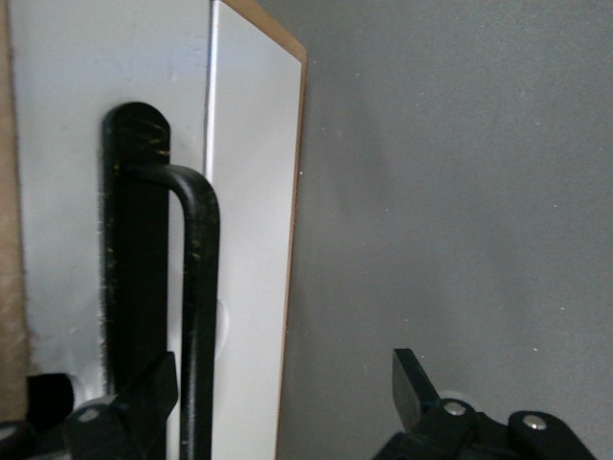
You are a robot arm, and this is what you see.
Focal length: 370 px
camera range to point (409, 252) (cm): 26
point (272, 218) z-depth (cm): 25
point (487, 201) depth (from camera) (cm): 24
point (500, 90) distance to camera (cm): 23
